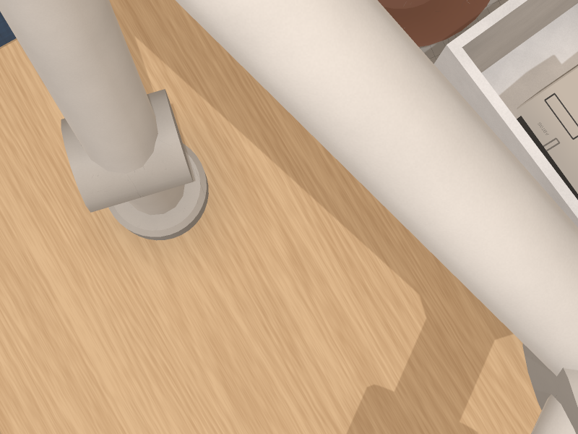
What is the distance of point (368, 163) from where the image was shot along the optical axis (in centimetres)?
29.1

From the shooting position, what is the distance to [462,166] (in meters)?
0.294

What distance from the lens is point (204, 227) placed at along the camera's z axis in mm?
713

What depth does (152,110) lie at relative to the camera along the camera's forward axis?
50.9 cm

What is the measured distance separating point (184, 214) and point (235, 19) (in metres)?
0.423

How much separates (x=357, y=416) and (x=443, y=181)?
0.435 meters

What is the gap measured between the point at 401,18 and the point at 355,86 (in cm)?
46.7

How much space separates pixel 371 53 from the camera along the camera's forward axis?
273 millimetres

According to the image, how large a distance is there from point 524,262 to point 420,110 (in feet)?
0.211

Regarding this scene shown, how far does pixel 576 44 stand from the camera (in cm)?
73.2

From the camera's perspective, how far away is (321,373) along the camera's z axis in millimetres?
704

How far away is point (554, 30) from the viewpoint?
73.2cm

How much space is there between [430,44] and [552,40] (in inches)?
3.69

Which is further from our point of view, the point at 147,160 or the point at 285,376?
the point at 285,376

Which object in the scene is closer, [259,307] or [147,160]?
[147,160]

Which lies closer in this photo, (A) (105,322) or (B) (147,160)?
(B) (147,160)

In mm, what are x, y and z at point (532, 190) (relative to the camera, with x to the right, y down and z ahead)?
(76, -8, 312)

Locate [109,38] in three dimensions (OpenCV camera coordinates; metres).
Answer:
(-0.074, -0.074, 0.414)

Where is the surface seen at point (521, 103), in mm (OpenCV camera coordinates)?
(169, -83, 726)

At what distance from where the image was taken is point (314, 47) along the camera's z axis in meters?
0.267

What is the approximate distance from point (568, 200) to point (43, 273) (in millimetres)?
379
